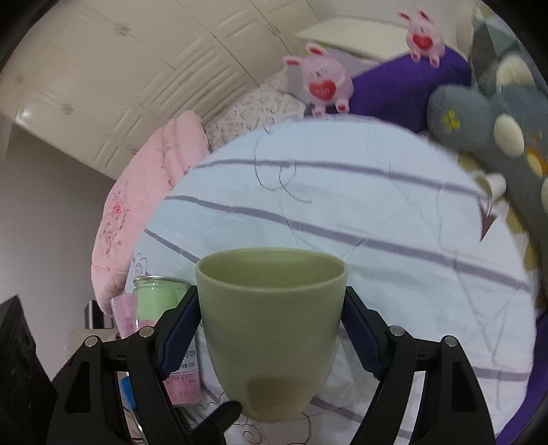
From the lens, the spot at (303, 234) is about 0.17 m away.
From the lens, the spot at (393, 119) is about 0.37 m away.
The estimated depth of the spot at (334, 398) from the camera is 0.11 m.
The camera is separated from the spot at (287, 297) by 0.07 m.
